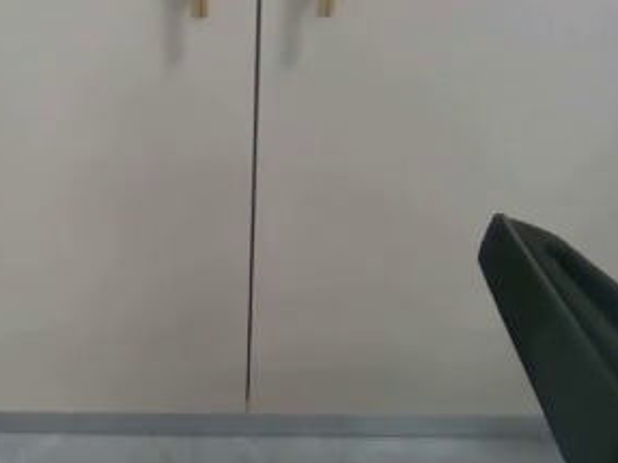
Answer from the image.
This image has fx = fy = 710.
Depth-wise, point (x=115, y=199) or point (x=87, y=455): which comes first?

point (x=115, y=199)

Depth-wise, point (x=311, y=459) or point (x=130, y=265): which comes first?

point (x=130, y=265)

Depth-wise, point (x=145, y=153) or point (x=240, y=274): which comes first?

point (x=145, y=153)

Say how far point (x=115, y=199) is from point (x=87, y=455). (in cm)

39.8

